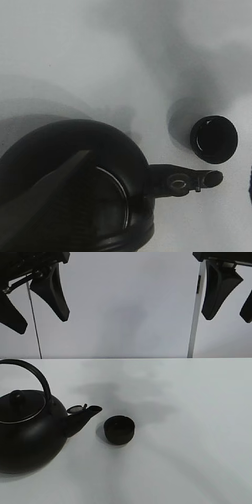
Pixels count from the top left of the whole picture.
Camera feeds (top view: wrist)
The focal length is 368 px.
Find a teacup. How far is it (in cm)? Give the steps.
Location: (214, 138)
Opposite edges: (214, 115), (214, 163)
Size in pixels = 163 - 115 = 48 px
Actual size ≈ 4.5 cm
Distance = focal length × actual size / size in pixels = 368 × 4.5 / 48 = 34.5 cm
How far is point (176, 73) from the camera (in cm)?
35.8
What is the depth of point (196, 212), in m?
0.358
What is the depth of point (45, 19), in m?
0.320
